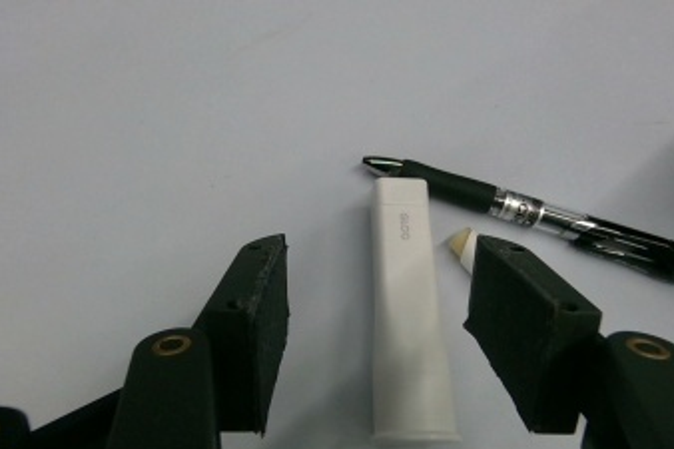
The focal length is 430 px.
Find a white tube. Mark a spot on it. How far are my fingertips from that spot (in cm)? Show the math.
Where the fingertips would meet: at (382, 264), depth ≈ 11.2 cm
White tube: at (411, 376), depth ≈ 12.5 cm
Ahead = object depth − fingertip depth = 12.5 − 11.2 = 1.3 cm
Right of the fingertips ≈ 1.0 cm
Down from the fingertips ≈ 3.3 cm
Total distance = √(ahead² + right² + down²) = √(1.3² + 1.0² + 3.3²) = 3.7 cm
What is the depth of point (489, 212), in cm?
17.1
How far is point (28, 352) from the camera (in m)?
0.15
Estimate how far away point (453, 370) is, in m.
0.15
